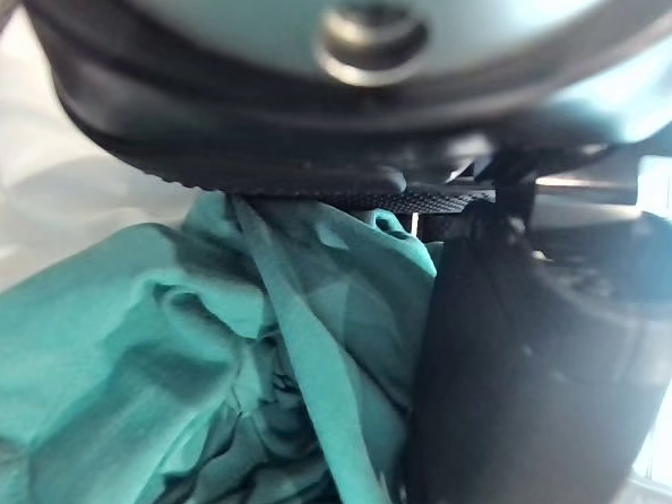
| 3D distance between pixel (509, 433) and pixel (328, 81) | 58 millimetres |
| pixel (364, 326) z distance from camera | 76 millimetres |
| pixel (509, 433) camera distance | 49 millimetres |
| pixel (377, 139) distance to camera | 53 millimetres |
| pixel (546, 274) observed depth | 44 millimetres |
